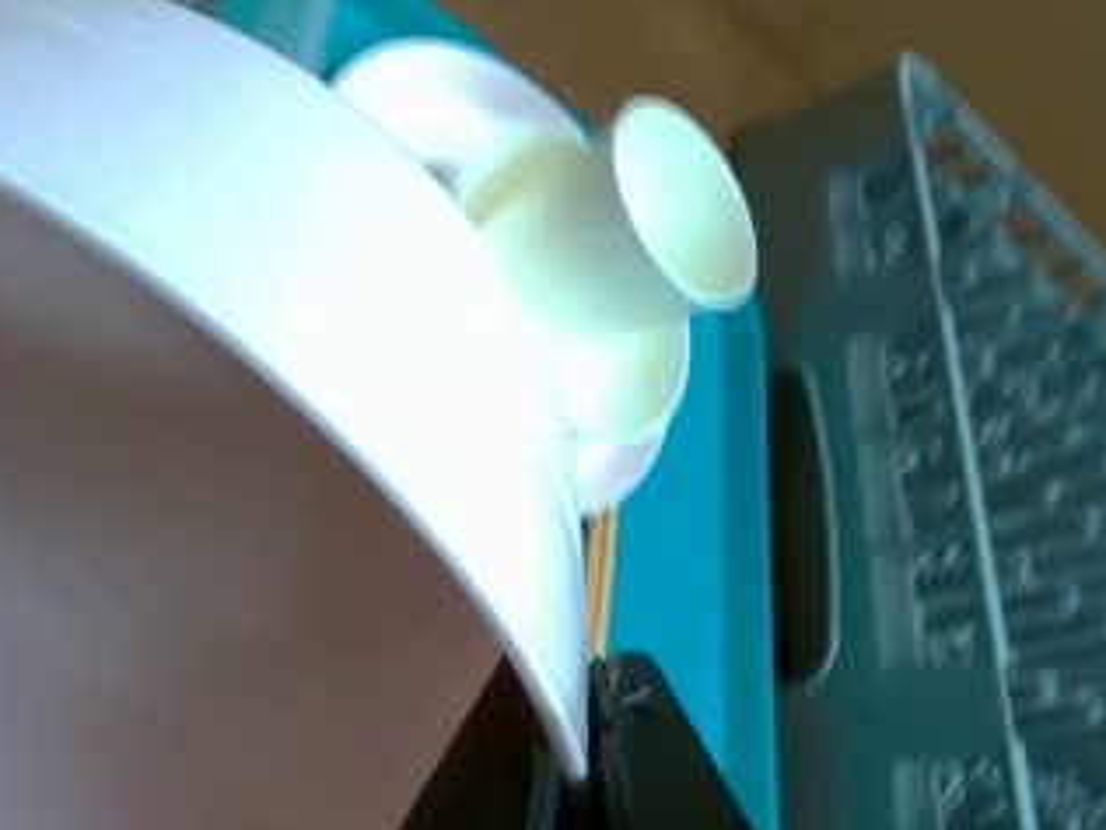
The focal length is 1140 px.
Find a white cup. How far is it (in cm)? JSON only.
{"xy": [621, 232], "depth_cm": 36.3}
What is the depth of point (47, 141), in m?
0.07
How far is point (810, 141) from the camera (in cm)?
61.2
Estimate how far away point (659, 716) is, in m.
0.08
